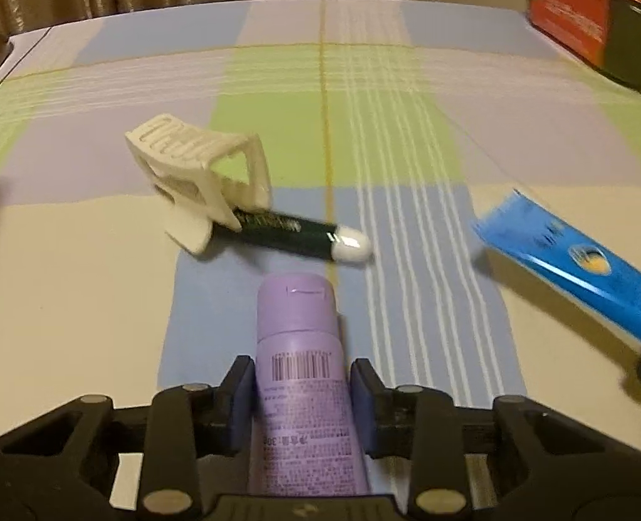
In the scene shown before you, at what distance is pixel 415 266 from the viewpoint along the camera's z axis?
21.1 centimetres

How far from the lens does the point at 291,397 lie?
0.128 meters

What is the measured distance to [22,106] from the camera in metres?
0.300

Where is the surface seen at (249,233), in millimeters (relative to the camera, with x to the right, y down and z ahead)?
(-32, -12, 209)

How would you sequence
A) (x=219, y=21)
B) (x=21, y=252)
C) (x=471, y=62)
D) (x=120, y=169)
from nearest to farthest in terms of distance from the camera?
(x=21, y=252), (x=120, y=169), (x=471, y=62), (x=219, y=21)

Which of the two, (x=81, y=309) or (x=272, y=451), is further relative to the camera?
(x=81, y=309)

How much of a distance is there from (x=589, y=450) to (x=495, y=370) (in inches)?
4.18

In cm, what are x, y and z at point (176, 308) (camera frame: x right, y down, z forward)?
(-6.2, 2.0, 19.3)

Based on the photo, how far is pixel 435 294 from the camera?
0.661 feet

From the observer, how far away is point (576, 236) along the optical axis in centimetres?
17.5

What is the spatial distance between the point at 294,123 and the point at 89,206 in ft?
0.431

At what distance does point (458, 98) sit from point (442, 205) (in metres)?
0.114

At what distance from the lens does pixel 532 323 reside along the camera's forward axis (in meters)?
0.192

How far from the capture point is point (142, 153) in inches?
8.08

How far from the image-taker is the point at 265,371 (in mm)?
137

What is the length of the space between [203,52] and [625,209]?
0.327 meters

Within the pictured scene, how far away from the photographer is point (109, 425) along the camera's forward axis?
0.086 metres

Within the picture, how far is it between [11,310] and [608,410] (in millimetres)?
273

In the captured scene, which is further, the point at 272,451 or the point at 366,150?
the point at 366,150

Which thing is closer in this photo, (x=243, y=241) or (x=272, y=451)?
(x=272, y=451)

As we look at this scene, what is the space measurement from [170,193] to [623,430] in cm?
23.5

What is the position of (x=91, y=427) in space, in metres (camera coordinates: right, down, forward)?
(-0.043, 0.032, 0.077)

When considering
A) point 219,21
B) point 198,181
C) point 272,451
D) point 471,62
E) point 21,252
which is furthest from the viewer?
point 219,21
